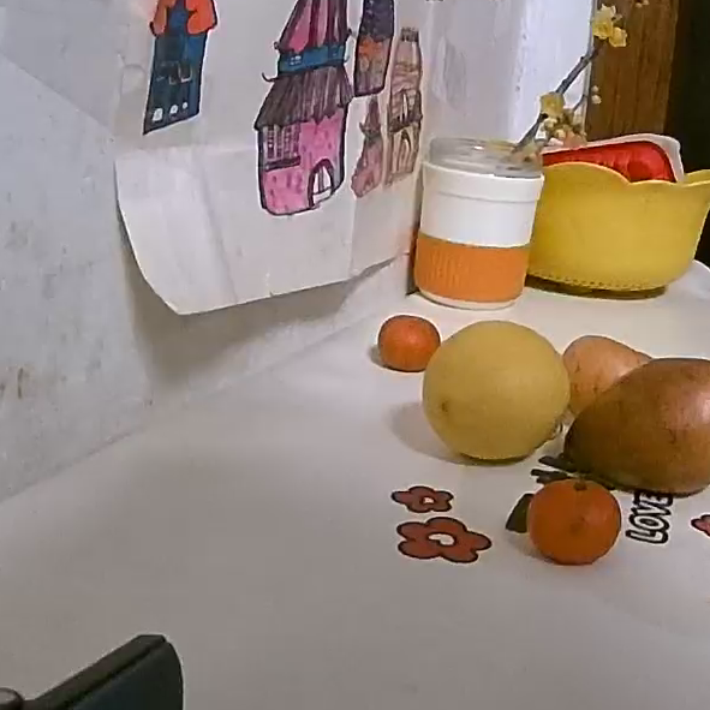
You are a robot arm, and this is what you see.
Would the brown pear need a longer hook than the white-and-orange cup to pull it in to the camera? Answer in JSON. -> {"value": "no"}
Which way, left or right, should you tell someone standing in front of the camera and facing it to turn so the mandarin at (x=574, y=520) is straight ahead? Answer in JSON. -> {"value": "left"}
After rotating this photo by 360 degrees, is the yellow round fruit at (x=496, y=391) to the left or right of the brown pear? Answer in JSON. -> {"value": "left"}
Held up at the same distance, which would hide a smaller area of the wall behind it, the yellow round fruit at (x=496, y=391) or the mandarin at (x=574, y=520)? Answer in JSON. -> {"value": "the mandarin"}
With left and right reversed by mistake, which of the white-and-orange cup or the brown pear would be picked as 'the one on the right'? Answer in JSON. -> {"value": "the white-and-orange cup"}
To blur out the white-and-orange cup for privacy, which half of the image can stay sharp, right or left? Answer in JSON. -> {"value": "left"}
